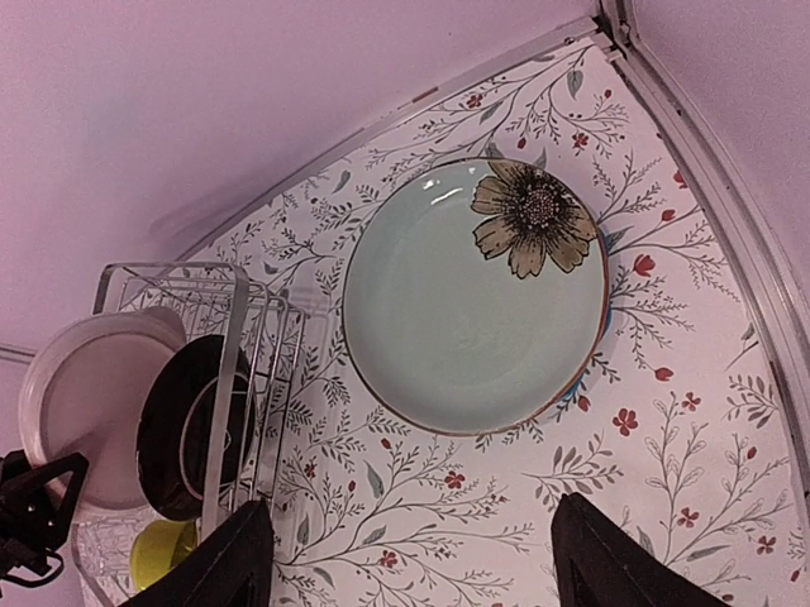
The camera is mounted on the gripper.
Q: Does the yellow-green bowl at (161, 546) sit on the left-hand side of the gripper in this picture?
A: yes
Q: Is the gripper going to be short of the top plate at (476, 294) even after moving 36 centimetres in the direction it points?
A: no
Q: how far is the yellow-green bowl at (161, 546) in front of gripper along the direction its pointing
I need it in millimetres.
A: 127 millimetres
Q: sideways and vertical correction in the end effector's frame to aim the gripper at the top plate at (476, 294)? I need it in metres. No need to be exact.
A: right: 0.05 metres / down: 0.04 metres
